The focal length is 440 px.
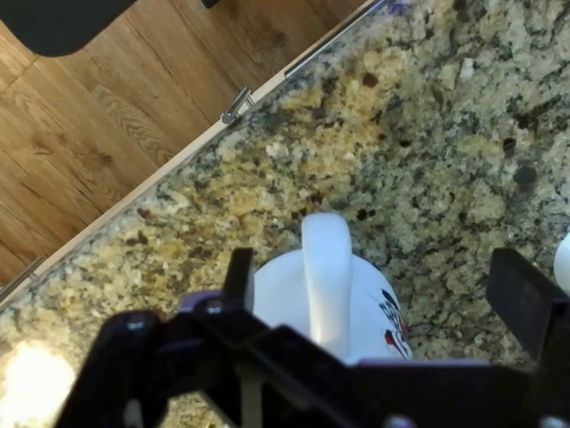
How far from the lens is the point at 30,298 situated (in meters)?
0.27

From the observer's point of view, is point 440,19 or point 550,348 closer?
point 550,348

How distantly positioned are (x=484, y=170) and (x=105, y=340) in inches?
8.17

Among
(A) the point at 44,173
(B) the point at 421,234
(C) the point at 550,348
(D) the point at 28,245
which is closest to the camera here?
(C) the point at 550,348

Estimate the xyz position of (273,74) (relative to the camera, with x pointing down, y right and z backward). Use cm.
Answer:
(-32.6, -2.7, -102.0)

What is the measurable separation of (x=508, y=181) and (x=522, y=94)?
46 mm

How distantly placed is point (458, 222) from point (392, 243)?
3.8 centimetres

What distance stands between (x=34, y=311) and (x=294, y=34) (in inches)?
34.13

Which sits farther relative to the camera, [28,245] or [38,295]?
[28,245]

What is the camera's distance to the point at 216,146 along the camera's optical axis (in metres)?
0.23

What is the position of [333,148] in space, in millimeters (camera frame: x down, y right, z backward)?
(-35, 26, -231)

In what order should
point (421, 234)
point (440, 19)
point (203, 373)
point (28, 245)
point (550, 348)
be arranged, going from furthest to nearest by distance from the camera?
point (28, 245), point (421, 234), point (440, 19), point (203, 373), point (550, 348)

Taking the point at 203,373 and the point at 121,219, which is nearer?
the point at 203,373

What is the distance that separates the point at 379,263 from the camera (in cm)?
25.7

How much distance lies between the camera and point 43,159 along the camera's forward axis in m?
1.10

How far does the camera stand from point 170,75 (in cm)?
102.1

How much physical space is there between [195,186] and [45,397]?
0.624ft

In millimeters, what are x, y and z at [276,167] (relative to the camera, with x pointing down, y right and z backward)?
(-25, -4, -235)

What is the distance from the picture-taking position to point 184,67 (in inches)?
39.85

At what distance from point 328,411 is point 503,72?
0.665ft

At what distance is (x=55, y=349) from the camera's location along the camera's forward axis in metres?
0.28

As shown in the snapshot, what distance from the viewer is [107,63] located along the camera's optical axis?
39.75 inches

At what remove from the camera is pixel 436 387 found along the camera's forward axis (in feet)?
0.29
